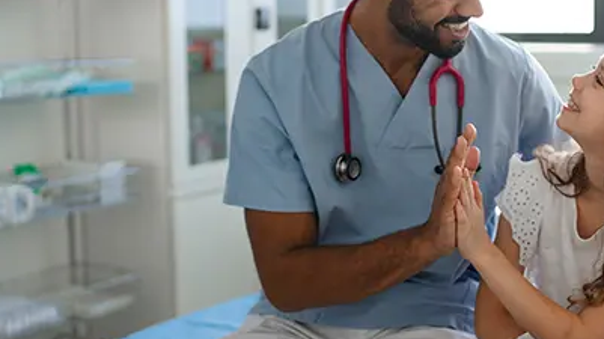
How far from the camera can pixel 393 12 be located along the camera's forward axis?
5.23 ft

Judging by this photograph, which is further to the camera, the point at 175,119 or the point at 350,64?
the point at 175,119

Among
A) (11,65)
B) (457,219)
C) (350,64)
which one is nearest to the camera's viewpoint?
(457,219)

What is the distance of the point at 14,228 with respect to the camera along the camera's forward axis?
311 centimetres

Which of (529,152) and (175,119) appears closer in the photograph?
(529,152)

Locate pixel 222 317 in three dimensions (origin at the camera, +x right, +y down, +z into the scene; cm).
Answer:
(-17, 31, 218)

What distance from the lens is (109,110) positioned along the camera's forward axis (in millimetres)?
3212

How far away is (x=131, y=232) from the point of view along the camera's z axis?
3215mm

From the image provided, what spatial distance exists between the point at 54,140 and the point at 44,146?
43mm

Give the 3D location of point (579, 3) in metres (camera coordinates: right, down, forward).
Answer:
(1.12, -0.67, 4.02)

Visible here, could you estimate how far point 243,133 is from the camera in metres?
1.65

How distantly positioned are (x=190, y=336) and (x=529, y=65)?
872mm

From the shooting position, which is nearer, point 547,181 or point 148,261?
point 547,181

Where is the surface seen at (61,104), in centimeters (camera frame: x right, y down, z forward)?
(-75, -20, 320)

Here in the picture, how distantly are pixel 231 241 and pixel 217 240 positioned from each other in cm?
7

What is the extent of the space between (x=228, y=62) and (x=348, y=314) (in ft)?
5.89

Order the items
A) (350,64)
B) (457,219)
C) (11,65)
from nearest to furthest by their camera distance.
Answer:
(457,219) → (350,64) → (11,65)

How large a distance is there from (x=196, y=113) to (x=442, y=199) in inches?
76.1

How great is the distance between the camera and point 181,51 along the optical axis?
10.2ft

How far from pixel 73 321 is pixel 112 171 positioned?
1.84ft

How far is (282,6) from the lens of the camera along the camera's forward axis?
3507mm

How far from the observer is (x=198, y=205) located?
3.23 meters

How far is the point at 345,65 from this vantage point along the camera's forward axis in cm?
165
